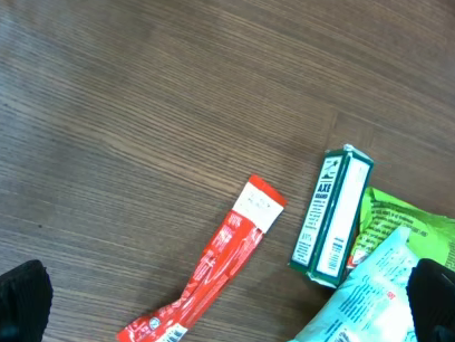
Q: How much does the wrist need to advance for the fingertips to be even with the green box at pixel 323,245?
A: about 12.5 cm
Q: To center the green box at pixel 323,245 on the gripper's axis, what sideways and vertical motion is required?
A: 6.4 cm right, then 9.5 cm down
